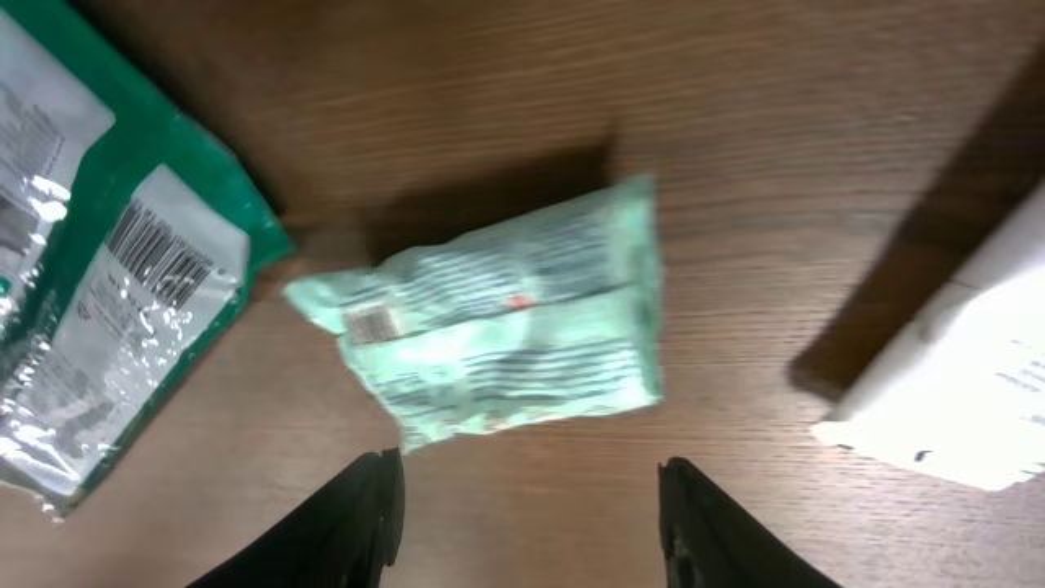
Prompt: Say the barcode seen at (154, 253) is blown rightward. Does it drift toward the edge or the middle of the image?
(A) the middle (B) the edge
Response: A

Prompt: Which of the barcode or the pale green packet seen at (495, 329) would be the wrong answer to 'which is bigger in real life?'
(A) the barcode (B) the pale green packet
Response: A

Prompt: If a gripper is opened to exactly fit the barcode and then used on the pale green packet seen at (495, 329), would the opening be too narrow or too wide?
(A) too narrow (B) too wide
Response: A

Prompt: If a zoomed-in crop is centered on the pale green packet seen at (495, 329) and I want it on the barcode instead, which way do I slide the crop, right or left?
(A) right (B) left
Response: B

